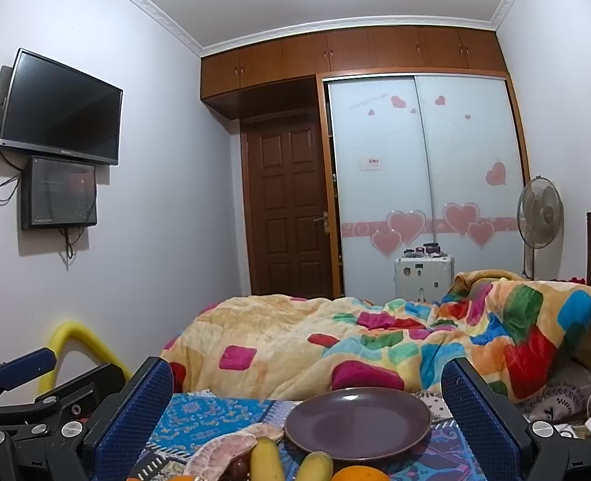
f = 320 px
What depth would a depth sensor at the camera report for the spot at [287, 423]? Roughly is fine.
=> The camera sees the spot at [287, 423] at a depth of 0.4 metres.
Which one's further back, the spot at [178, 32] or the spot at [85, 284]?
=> Checking the spot at [178, 32] against the spot at [85, 284], the farther from the camera turns out to be the spot at [178, 32].
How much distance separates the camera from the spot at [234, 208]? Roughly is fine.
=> The spot at [234, 208] appears at a camera distance of 3.1 metres.
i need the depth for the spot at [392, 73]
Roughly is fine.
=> From the viewpoint of this photo, the spot at [392, 73] is 2.1 metres away.
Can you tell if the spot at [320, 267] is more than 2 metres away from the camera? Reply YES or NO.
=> YES
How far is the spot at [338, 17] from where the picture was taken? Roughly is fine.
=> The distance between the camera and the spot at [338, 17] comes out to 2.1 metres.
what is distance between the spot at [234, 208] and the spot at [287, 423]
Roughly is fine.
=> Straight-line distance, the spot at [234, 208] to the spot at [287, 423]: 2.9 metres.
